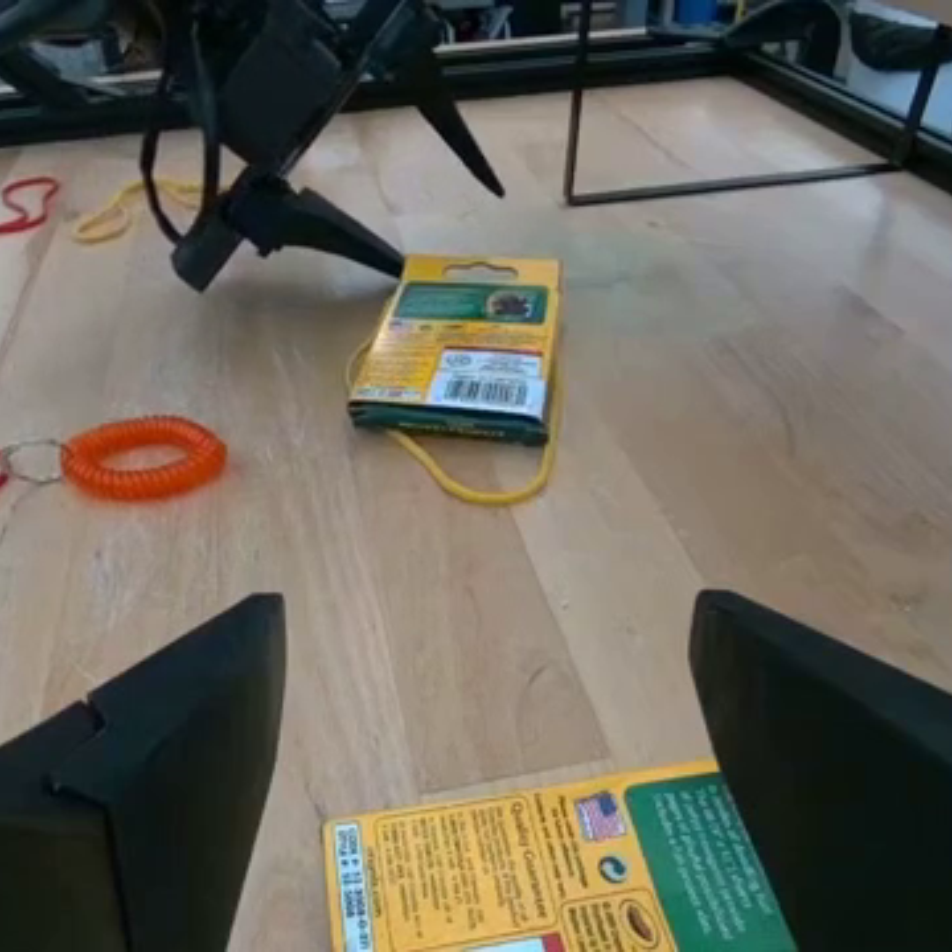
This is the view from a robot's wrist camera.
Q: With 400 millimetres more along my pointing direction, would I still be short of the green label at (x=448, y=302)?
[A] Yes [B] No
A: B
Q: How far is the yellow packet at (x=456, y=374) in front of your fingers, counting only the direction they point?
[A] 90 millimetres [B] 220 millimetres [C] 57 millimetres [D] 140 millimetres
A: B
